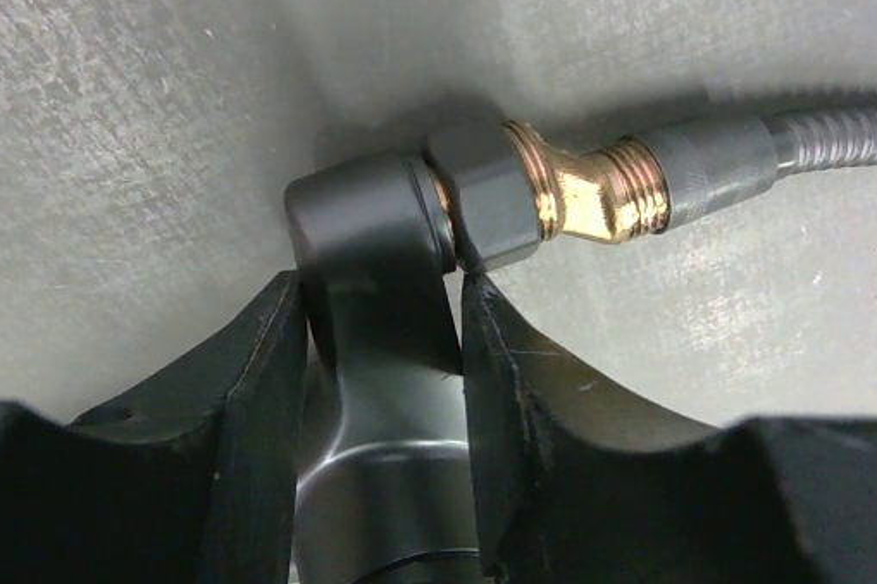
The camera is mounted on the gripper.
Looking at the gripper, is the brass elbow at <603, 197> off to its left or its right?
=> Right.
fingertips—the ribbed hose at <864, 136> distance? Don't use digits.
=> Eleven centimetres.
